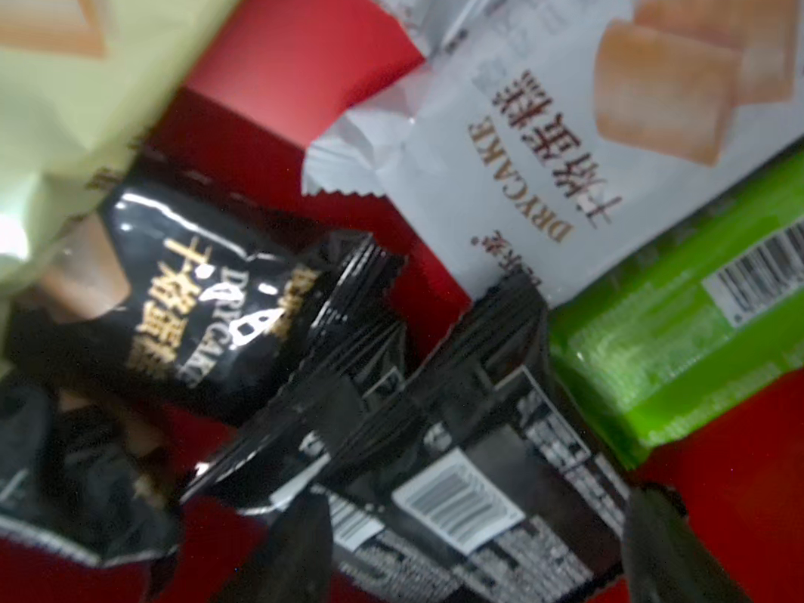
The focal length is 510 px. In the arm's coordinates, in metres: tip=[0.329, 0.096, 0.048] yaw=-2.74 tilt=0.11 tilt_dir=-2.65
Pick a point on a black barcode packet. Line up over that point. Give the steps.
Black barcode packet: at (470, 527)
Spot straight below the gripper: (476, 497)
Error right in the picture ≈ -0.001 m
Error up in the picture ≈ -0.007 m
Picture right, in the arm's axes = (cos(yaw), sin(yaw)) = (cos(-2.74), sin(-2.74)) = (-0.920, -0.391)
Picture up, in the arm's axes = (-sin(yaw), cos(yaw)) = (0.391, -0.920)
Move = error right × picture right + error up × picture up = -0.001 × (-0.920, -0.391) + (-0.007) × (0.391, -0.920) = (-0.002, 0.007) m
Goal = tip + move = (0.329, 0.096) + (-0.002, 0.007) = (0.327, 0.103) m
Length of the move = √((-0.002)² + 0.007²) = 0.007 m
Already lined up (within 0.02 m)? 0.007 < 0.02, so yes
